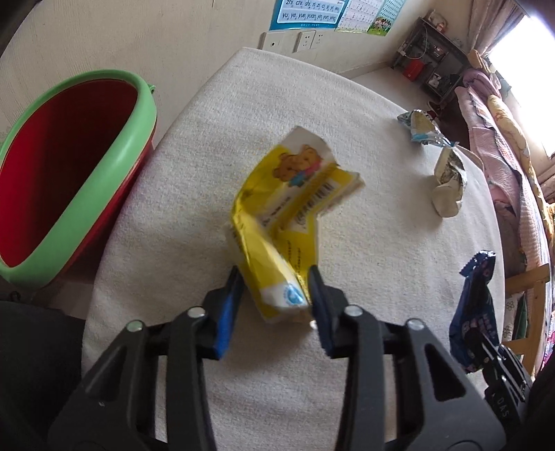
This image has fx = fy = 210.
Comparing the white-clothed table located at [208, 156] with the crumpled yellow carton located at [278, 222], the nearer to the camera is the crumpled yellow carton.
The distance from the camera to the blue-silver wrapper located at [421, 128] is 215 mm.
From the white-clothed table located at [208, 156] to the blue-silver wrapper located at [421, 128] it is 262 mm.
The image puts pixel [287, 40] at a depth of 506 mm.
